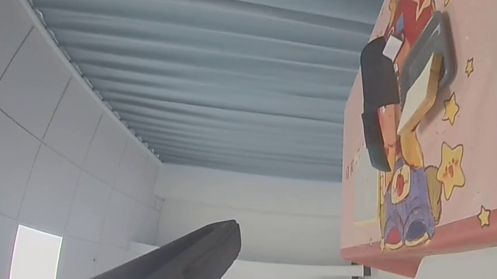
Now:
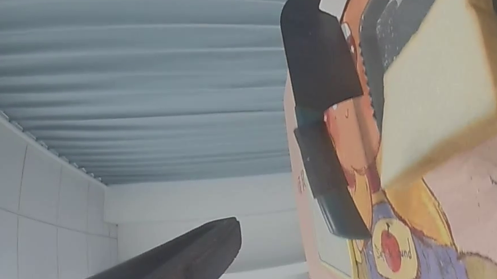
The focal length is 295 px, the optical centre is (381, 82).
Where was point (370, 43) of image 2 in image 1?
[405, 77]
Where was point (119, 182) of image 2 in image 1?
[174, 161]
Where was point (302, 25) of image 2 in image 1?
[373, 62]
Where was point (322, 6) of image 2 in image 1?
[384, 52]
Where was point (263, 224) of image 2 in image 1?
[296, 224]
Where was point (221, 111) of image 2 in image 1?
[282, 114]
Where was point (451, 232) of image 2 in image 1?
[423, 159]
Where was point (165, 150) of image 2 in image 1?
[223, 140]
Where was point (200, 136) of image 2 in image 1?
[257, 133]
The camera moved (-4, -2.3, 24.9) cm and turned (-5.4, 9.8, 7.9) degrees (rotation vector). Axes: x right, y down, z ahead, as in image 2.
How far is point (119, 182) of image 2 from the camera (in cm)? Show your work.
Match in image 1: (174, 161)
Lens distortion: too large to triangulate
Estimated depth: about 266.0 cm
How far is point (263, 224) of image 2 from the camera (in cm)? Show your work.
Match in image 1: (296, 224)
Lens distortion: too large to triangulate
Estimated depth: about 314.8 cm
